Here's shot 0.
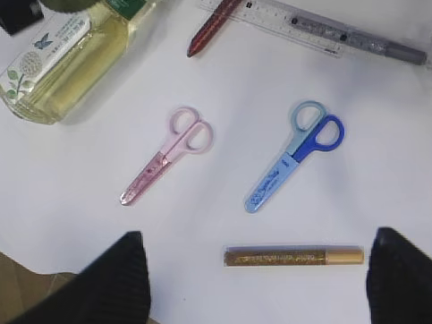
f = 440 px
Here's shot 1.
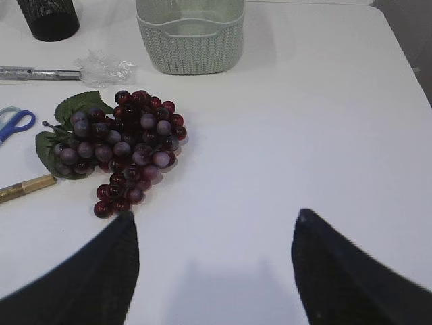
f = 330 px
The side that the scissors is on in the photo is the left.
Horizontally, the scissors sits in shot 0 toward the right.
